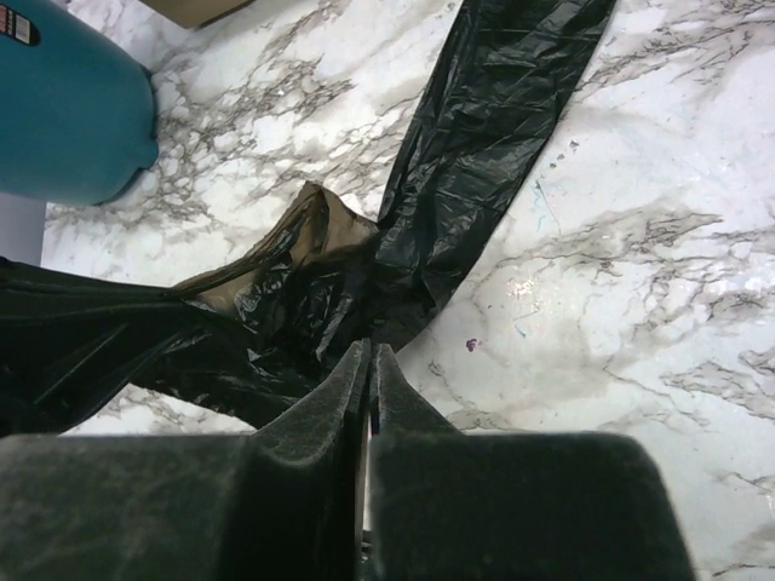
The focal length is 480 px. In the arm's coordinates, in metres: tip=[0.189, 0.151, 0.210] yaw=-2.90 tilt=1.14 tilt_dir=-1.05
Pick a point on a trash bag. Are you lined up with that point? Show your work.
Trash bag: pixel (237, 341)
Where the gripper would land if lowered straight down: (536, 370)
Error right in the image ≈ -0.105 m
Error up in the image ≈ 0.013 m
Image right, in the arm's axes = (cos(yaw), sin(yaw)) = (cos(-2.90), sin(-2.90)) = (-0.971, -0.239)
Image up, in the arm's axes = (-sin(yaw), cos(yaw)) = (0.239, -0.971)
Move = error right × image right + error up × image up = -0.105 × (-0.971, -0.239) + 0.013 × (0.239, -0.971) = (0.105, 0.012) m
New position = tip + move = (0.189, 0.151) + (0.105, 0.012) = (0.294, 0.163) m
Length of the move = √(0.105² + 0.012²) = 0.106 m
Lined up (within 0.02 m)? 0.106 ≥ 0.02, so no
